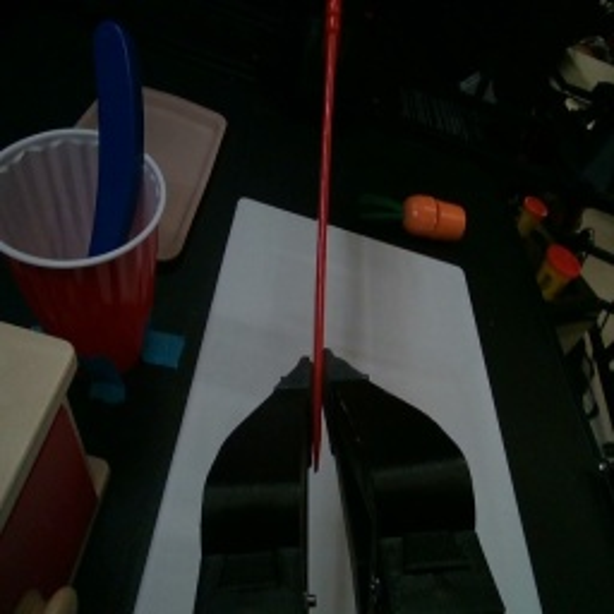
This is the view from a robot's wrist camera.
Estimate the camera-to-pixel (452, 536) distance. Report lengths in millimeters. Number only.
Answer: 72
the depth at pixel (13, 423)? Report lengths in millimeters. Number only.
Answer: 162
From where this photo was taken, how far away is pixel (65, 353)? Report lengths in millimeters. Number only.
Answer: 182
